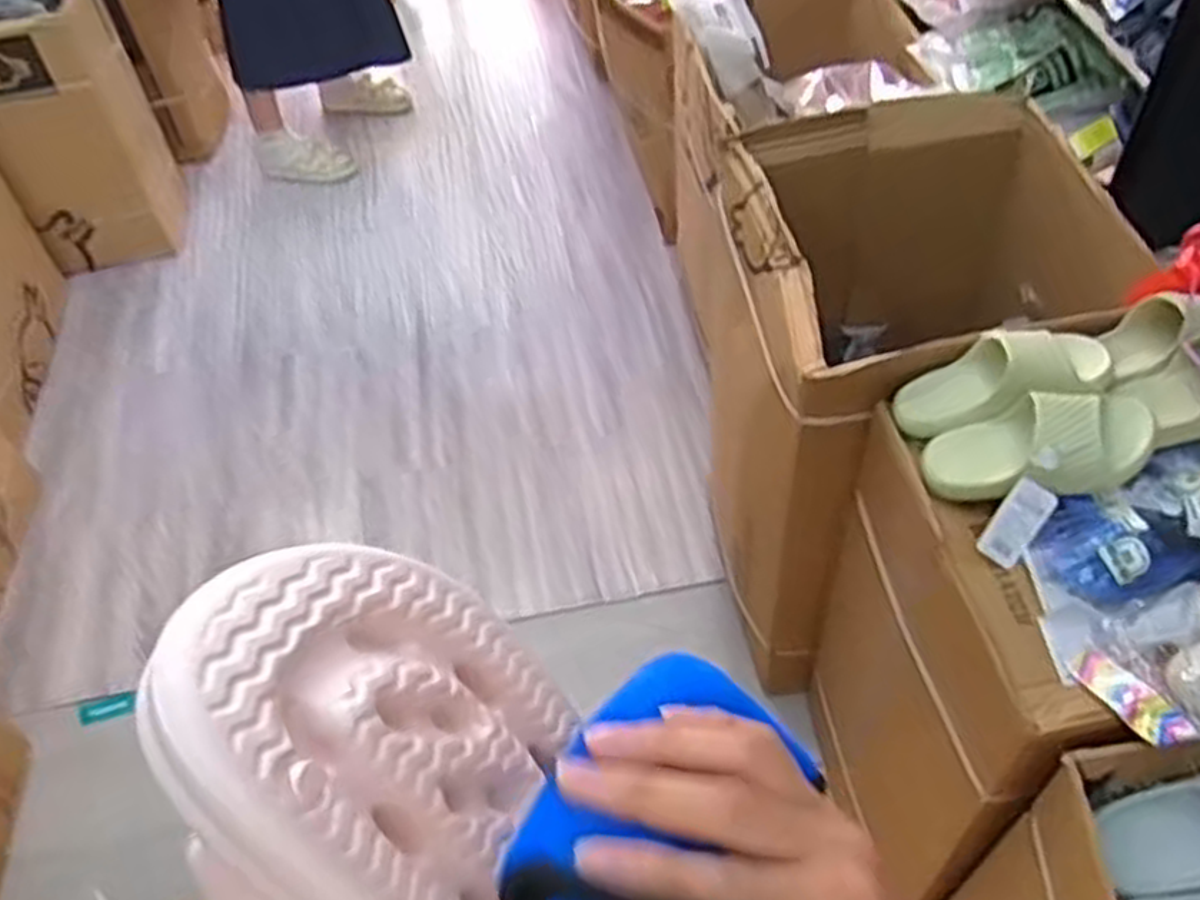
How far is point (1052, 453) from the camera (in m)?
1.032
